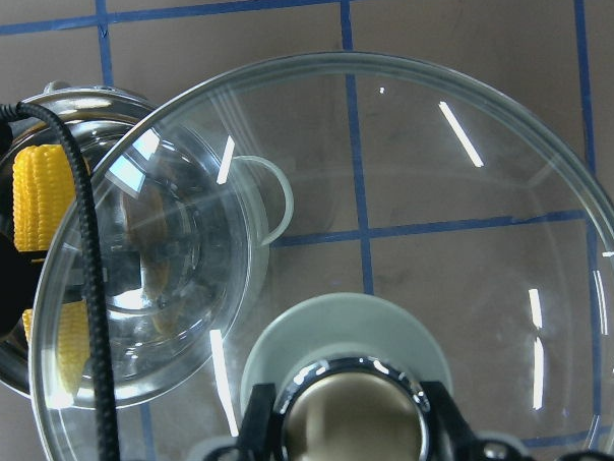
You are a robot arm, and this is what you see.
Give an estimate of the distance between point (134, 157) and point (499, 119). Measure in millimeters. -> 174
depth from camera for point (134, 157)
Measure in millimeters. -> 229
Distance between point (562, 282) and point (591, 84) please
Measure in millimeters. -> 203
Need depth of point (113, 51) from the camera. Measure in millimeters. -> 473
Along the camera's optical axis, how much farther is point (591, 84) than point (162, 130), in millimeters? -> 247
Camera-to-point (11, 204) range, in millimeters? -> 386
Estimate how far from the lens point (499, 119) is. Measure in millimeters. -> 216
